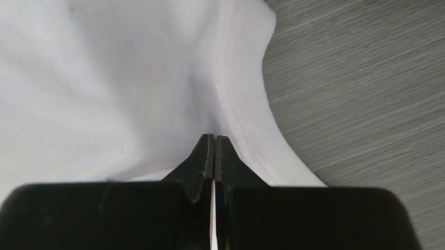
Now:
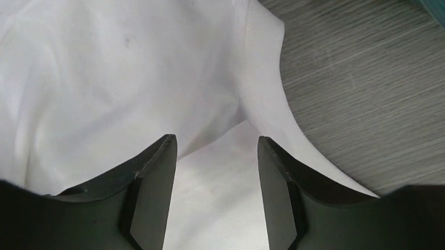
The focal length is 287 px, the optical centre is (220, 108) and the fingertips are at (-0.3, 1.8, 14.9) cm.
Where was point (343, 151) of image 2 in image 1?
[313, 121]
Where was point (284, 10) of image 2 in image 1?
out of view
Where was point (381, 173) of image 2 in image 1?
[351, 142]
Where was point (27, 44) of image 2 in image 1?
out of view
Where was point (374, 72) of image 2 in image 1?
[352, 32]
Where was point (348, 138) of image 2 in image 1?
[320, 106]
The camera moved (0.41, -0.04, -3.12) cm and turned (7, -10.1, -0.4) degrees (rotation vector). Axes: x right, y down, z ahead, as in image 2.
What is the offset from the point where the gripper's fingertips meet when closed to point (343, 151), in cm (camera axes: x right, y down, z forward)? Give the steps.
In image 1: (313, 121)
Lens distortion: small
Corrected for the turn = (313, 121) rotated by (-7, 10.1, 0.4) degrees = (375, 160)
Shift in x = 375 − 343 = 32 px
Pixels from centre = 375 − 220 = 155 px
Depth = (focal length × move right − pixels from centre × move ahead) ÷ shift = (287 × 0.41 − 155 × (-3.12)) ÷ 32 = (117.67 − (-483.6)) ÷ 32 = 601.27 ÷ 32 = 18.8 cm
Right of the camera = (x − centre x) × depth ÷ focal length = (343 − 220) × 18.8 ÷ 287 = 8.1 cm
Down from the camera = (y − centre y) × depth ÷ focal length = (151 − 108) × 18.8 ÷ 287 = 2.8 cm
From the fingertips = (right, down, depth) − fingertips = (8.1, 2.8, 18.8) − (-0.3, 1.8, 14.9) = (8.4, 1.0, 3.9) cm
Between the fingers? no
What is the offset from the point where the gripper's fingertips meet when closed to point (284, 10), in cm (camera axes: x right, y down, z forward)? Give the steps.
In image 1: out of view, so can't triangulate
Depth ≈ 17.5 cm
Right of the camera = (x − centre x) × depth ÷ focal length = (284 − 220) × 17.5 ÷ 287 = 3.9 cm
Down from the camera = (y − centre y) × depth ÷ focal length = (10 − 108) × 17.5 ÷ 287 = -6.0 cm
From the fingertips = (right, down, depth) − fingertips = (3.9, -6.0, 17.5) − (-0.3, 1.8, 14.9) = (4.2, -7.8, 2.6) cm
Between the fingers? no
